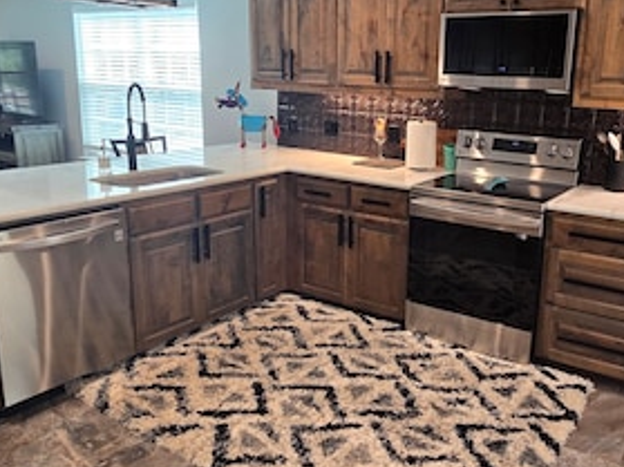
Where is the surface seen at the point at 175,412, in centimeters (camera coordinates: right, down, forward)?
(-57, 78, 276)

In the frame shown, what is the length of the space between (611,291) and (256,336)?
1.88 m

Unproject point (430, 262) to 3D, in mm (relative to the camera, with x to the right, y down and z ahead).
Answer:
(662, 158, 3285)

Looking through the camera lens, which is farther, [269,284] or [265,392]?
[269,284]

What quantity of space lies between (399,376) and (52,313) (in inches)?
63.0

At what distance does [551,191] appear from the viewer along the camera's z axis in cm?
311

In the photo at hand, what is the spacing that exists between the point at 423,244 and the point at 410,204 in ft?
0.77

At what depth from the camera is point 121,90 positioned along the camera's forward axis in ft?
20.1

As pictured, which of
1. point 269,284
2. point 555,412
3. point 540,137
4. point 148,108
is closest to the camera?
point 555,412

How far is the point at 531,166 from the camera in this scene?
3.35 metres

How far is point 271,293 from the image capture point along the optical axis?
3.93 meters

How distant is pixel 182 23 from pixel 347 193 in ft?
8.86

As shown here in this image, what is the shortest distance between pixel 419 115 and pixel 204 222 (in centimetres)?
153

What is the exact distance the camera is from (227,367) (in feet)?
10.3

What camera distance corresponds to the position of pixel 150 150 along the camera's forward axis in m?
5.84

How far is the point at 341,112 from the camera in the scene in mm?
4249

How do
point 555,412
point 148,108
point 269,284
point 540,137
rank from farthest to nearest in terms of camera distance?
point 148,108
point 269,284
point 540,137
point 555,412

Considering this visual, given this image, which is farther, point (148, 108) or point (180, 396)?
point (148, 108)

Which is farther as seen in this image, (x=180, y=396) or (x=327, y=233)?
(x=327, y=233)

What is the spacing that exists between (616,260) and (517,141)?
0.99 meters

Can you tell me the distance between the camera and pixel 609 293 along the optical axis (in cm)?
272

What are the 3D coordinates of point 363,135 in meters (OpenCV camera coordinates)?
(0.37, -0.68, 4.18)

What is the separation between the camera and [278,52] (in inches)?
161
